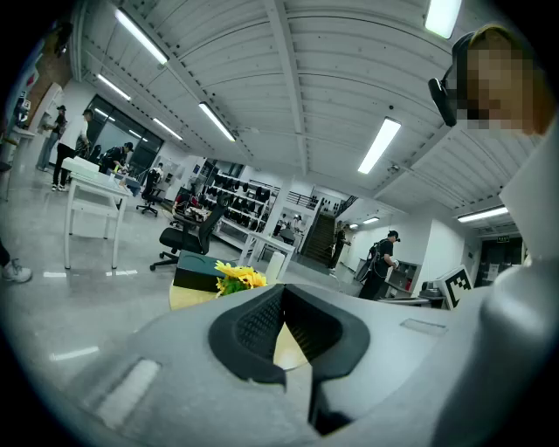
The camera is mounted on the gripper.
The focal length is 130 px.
Please tell me the depth of the surface at <354, 173> as seen from the camera.
Answer:
I'd say 2.93 meters.
How far is the surface at <350, 106> located from the surface at <196, 113>?
Answer:
Roughly 3.40 meters.
Please determine how far apart the surface at <246, 209> and the surface at <354, 173> are.
Answer:
It comes to 2.88 meters.
Along the viewing direction, how far away is the surface at <294, 140>?
Answer:
Depth: 2.62 meters.
how about the surface at <246, 209>, is it farther than 2.6 meters from the camera
Return a boolean.
Answer:
true
What's the spatial distance between the surface at <369, 126> and the surface at <294, 140>?
Answer:
Somewhere around 1.54 meters.
Depth estimate for the surface at <350, 106>, please.
Answer:
Around 1.37 meters.
distance from camera to the surface at <332, 172>?
Answer:
That's 3.34 meters.
